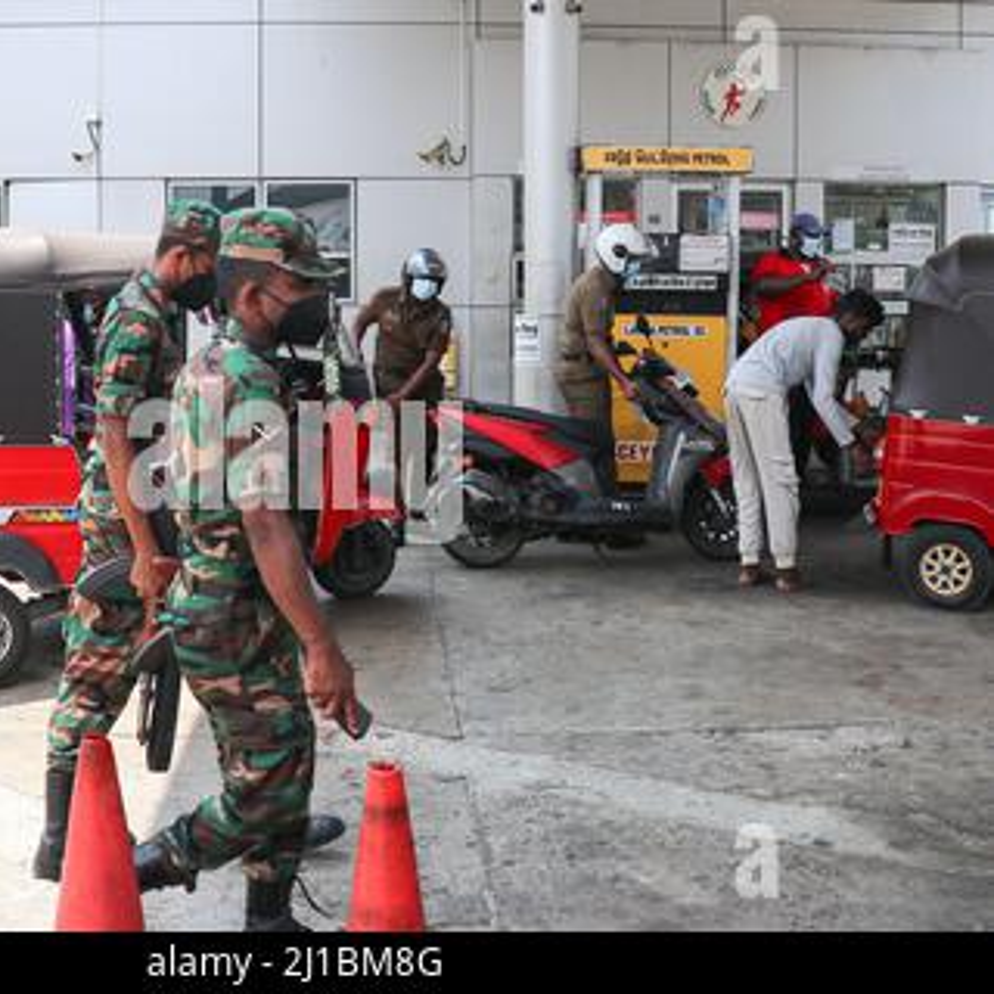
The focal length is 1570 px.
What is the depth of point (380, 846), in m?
3.686
